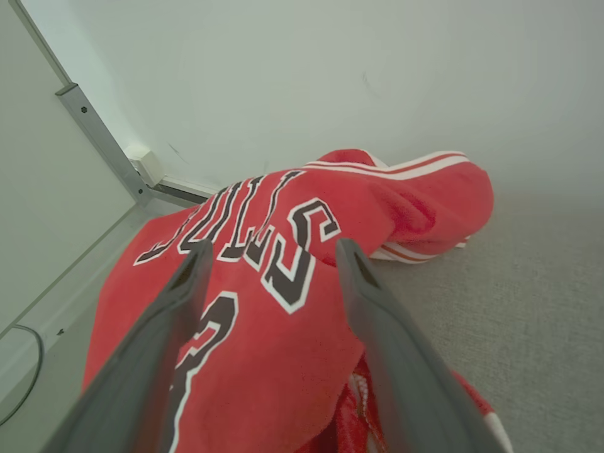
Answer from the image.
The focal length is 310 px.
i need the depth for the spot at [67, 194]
0.561 m, roughly.
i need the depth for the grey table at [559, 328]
0.205 m, roughly.
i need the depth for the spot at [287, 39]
0.404 m, roughly.
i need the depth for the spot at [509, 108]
0.356 m, roughly.
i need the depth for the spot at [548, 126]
0.352 m, roughly.
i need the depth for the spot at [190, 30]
0.451 m, roughly.
